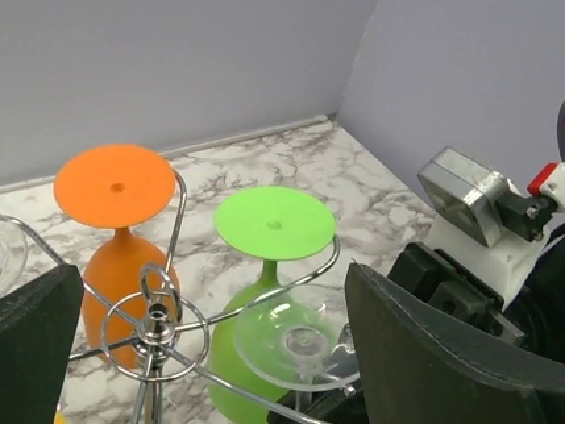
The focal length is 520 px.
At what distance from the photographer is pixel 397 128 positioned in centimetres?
101.4

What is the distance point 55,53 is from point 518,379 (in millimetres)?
707

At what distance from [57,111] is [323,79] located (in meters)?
0.518

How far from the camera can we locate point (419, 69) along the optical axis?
0.936 metres

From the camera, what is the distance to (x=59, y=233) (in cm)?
70.0

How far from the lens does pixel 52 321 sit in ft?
0.396

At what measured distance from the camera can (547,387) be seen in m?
0.064

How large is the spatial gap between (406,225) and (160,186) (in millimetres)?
642

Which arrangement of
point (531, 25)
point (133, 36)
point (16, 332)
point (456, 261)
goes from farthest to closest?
point (531, 25) > point (133, 36) > point (456, 261) > point (16, 332)

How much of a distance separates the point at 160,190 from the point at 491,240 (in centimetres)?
19.1

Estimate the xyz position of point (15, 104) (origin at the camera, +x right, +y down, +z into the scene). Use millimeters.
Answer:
(-361, -145, 665)

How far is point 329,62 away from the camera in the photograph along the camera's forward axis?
3.278 feet

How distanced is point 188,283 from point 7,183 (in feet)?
1.064

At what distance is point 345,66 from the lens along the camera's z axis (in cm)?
103.7

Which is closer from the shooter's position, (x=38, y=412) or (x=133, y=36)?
(x=38, y=412)

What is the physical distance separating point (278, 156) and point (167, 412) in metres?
0.525

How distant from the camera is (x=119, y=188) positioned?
0.320 meters

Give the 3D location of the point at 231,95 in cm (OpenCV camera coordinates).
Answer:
(-9.1, -20.4, 90.0)

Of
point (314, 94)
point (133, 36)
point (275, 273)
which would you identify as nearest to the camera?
point (275, 273)

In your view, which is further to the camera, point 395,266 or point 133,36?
point 133,36

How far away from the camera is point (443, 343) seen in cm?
9.2

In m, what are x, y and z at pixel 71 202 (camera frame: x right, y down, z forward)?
(-0.128, -0.006, 0.303)

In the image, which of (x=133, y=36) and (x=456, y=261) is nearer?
(x=456, y=261)
